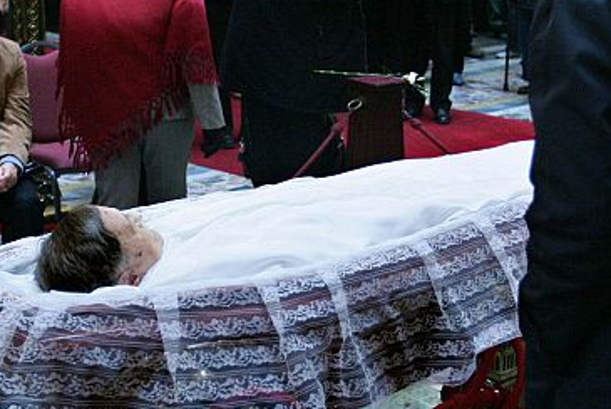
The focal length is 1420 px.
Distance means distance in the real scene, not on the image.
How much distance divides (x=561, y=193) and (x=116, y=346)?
1051 mm

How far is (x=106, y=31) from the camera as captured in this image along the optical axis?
5.78 m

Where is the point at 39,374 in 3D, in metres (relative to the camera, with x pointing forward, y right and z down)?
(2.82, -0.53, 0.34)

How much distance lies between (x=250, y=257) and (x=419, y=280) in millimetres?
420

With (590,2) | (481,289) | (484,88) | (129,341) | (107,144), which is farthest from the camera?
(484,88)

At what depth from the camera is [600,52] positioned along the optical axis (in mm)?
2140

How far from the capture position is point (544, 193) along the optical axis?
2.22 meters

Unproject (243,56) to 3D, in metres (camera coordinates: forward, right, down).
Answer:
(6.15, -0.27, -0.64)

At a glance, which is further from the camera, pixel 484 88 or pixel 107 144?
pixel 484 88

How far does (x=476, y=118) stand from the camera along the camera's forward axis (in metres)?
9.93

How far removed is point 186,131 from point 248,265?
2.98 metres

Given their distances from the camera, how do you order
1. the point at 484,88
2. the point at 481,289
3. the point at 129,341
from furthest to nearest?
the point at 484,88, the point at 481,289, the point at 129,341

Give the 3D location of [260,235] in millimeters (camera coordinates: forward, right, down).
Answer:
(3183, -102, 69)

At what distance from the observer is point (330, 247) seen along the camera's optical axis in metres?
3.19

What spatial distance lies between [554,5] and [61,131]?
4120 millimetres

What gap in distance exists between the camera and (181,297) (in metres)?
2.90

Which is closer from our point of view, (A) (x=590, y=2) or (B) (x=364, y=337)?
(A) (x=590, y=2)

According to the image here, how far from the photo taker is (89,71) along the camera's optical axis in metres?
5.85

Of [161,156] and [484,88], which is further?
[484,88]

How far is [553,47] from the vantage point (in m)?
2.19

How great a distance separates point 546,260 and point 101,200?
404 centimetres

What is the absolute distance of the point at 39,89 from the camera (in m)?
6.52

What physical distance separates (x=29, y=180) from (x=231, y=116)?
342 centimetres
